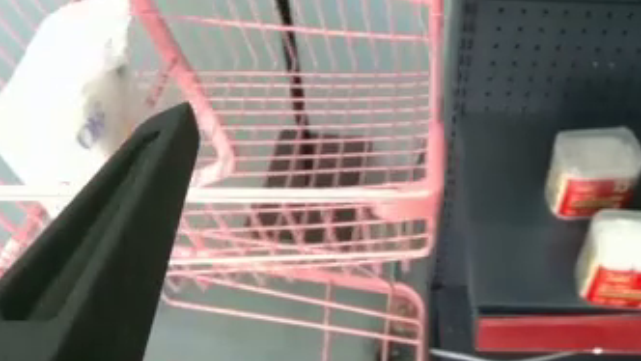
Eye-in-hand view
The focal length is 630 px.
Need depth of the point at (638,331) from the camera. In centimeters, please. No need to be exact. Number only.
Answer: 63
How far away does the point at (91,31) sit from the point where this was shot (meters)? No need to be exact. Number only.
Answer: 0.61
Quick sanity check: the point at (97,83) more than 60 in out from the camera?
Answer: No.
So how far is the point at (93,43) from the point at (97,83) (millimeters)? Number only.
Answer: 44
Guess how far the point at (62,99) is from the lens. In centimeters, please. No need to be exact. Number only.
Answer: 56
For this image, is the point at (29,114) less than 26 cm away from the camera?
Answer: No.
